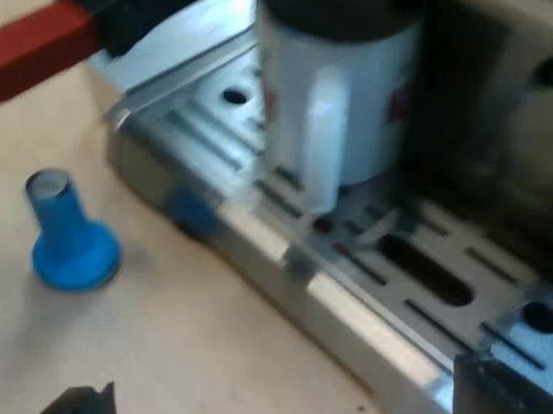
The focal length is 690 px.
Shove the white handle toward the blue tamper: does it go right or left in this picture?
left
Which way would a fan aimed from the blue tamper at the mug push the air, left or right as seen by the camera?
right
Suppose the image is a map with north at the bottom. Is the mug north of the blue tamper?
no
If the photo is revealed on screen with an upward wipe, which of the white handle or the blue tamper shows up first?
the blue tamper
